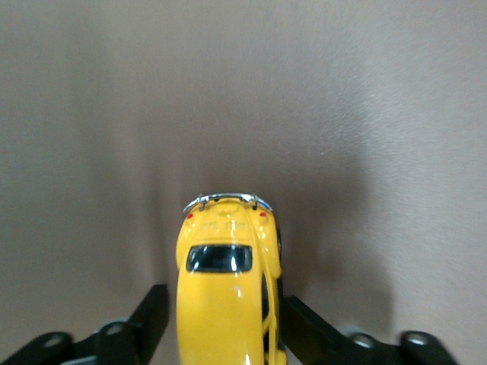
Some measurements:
Operator: What about the car at (224, 266), within 4 cm of the jaw tips? Yes or no?
Robot: No
